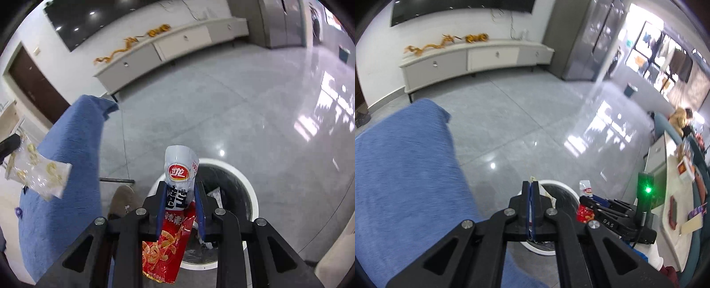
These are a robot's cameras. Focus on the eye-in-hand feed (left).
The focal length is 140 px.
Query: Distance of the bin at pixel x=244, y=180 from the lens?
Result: 24.5 centimeters or so.
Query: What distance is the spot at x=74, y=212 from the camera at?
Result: That's 15.9 centimeters.
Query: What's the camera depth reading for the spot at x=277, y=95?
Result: Roughly 63.2 centimeters from the viewpoint.
